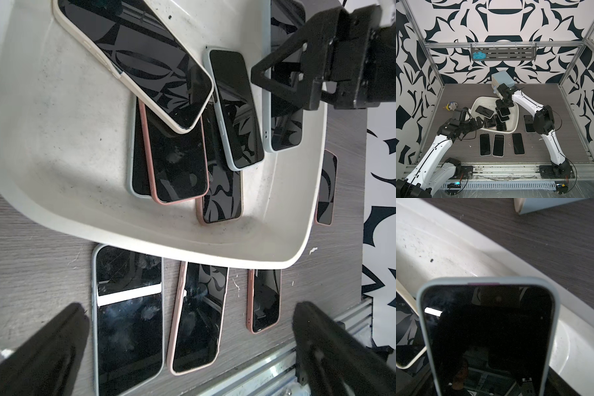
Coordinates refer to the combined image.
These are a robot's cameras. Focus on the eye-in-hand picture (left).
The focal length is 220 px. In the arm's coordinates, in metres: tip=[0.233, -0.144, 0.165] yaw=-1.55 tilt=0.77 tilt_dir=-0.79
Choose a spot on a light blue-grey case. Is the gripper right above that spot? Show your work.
Light blue-grey case: at (284, 127)
Spot straight below the gripper: (97, 252)
Gap right in the picture ≈ 0.181 m
Gap up in the picture ≈ 0.123 m
Picture right, in the arm's axes = (cos(yaw), sin(yaw)) = (cos(-1.55), sin(-1.55)) = (0.021, -1.000)
Picture up, in the arm's axes = (-sin(yaw), cos(yaw)) = (1.000, 0.021)
Move = gap right × picture right + gap up × picture up = 0.181 × (0.021, -1.000) + 0.123 × (1.000, 0.021) = (0.127, -0.178) m
New position = tip + move = (0.233, -0.144) + (0.127, -0.178) = (0.360, -0.322) m
Distance to move = √(0.127² + (-0.178)²) = 0.219 m
Lined up (within 0.02 m)? 0.219 ≥ 0.02, so no
